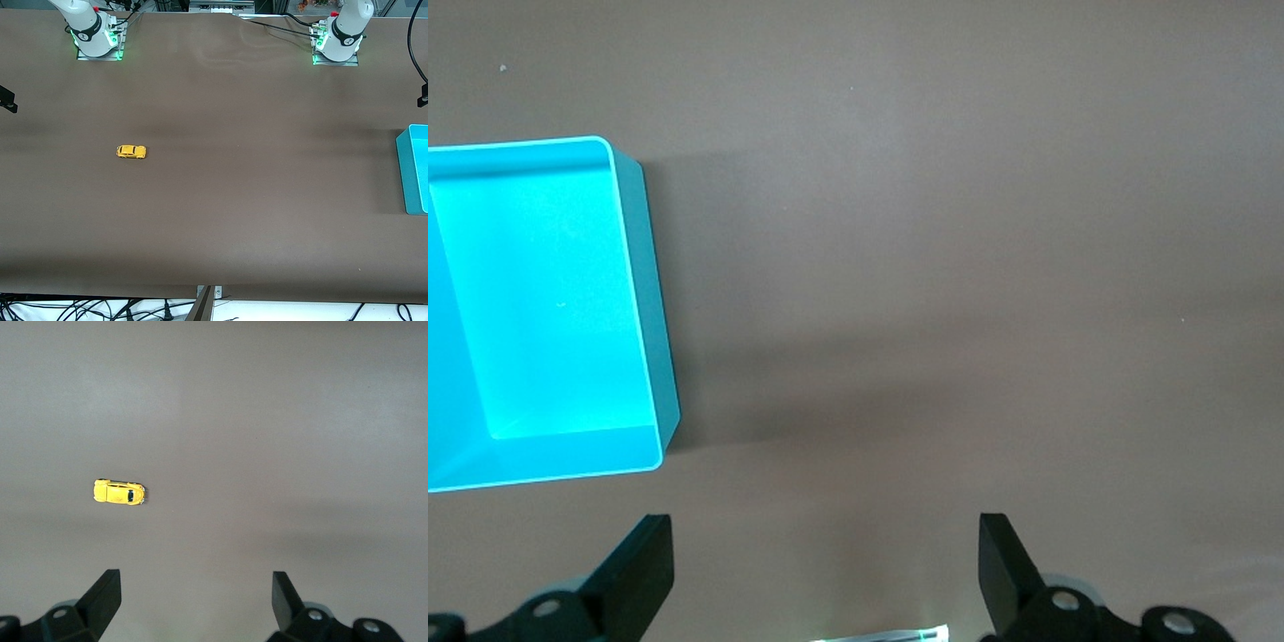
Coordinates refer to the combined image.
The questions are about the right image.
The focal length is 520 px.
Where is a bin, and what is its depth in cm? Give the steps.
Pixel: (650, 346)
Edge pixels: (532, 141), (556, 478)
Size in pixels = √((556 − 532)² + (478 − 141)²) = 338 px
True size ≈ 32.4 cm
Depth = focal length × true size ÷ size in pixels = 520 × 32.4 ÷ 338 = 49.8 cm
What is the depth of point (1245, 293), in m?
0.626
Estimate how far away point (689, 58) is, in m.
0.535
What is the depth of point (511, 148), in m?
0.454
